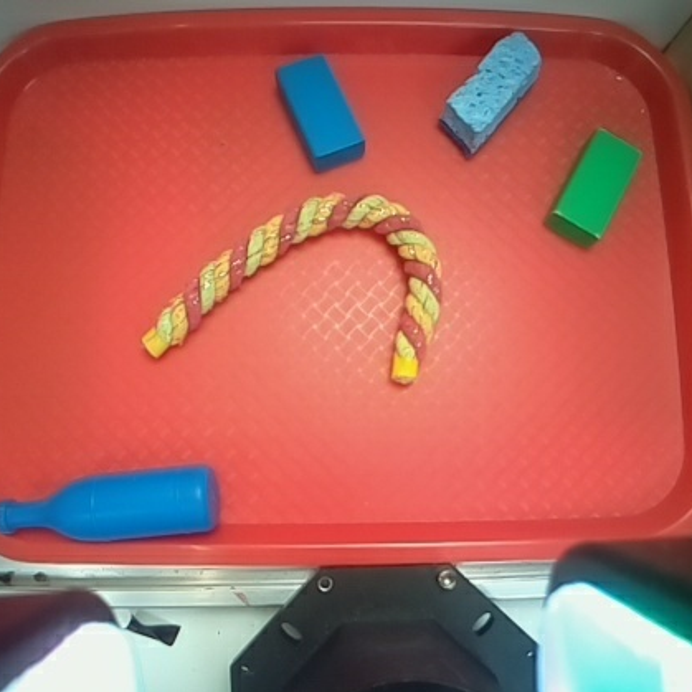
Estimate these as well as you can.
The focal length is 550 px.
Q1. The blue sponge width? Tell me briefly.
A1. The estimated width of the blue sponge is 2.9 cm.

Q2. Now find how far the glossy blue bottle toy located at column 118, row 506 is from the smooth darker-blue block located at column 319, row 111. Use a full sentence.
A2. A straight line from the smooth darker-blue block located at column 319, row 111 to the glossy blue bottle toy would be 23.1 cm long.

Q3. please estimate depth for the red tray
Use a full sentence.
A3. Measured from the camera, the red tray is 27.1 cm away.

